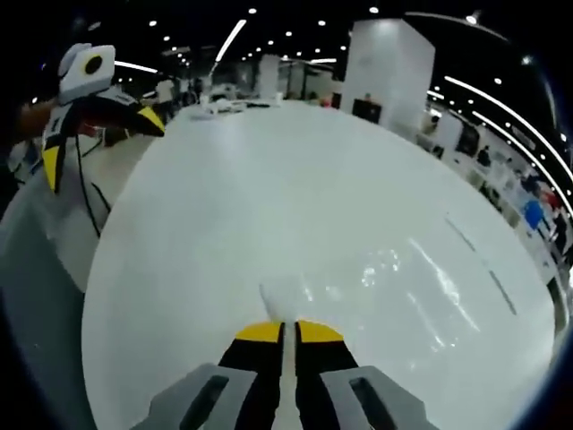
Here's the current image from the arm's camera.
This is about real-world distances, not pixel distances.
* **range pixel [132, 210] to pixel [140, 207]:** 1.5 centimetres
* **pixel [378, 298] distance from pixel [252, 237]:** 13.9 centimetres
* **Euclidean pixel [356, 357]–pixel [209, 207]:** 22.5 centimetres
* **pixel [140, 207] depth estimate:** 21.2 centimetres
* **pixel [378, 298] distance to camera:** 15.3 centimetres
* **depth reading for pixel [252, 237]:** 19.4 centimetres
